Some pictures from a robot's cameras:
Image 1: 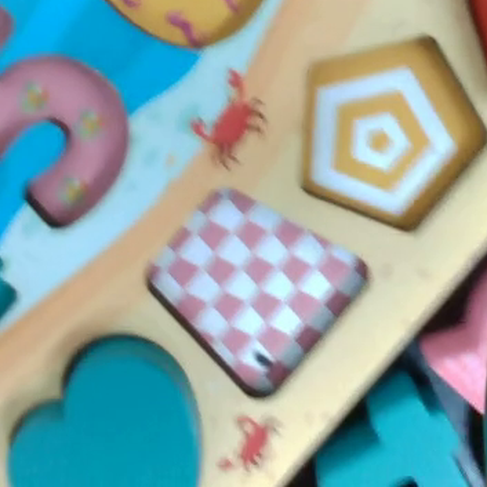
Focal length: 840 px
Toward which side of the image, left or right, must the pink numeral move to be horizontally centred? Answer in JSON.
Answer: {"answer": "right"}
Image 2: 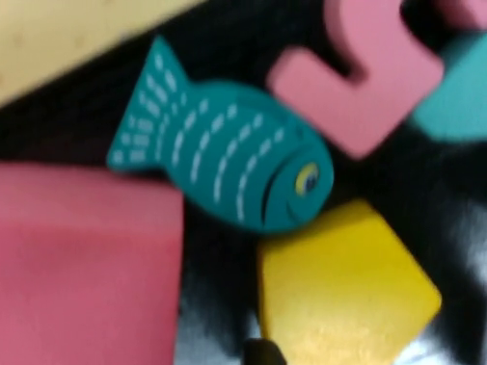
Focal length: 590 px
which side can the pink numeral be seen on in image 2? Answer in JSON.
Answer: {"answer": "right"}
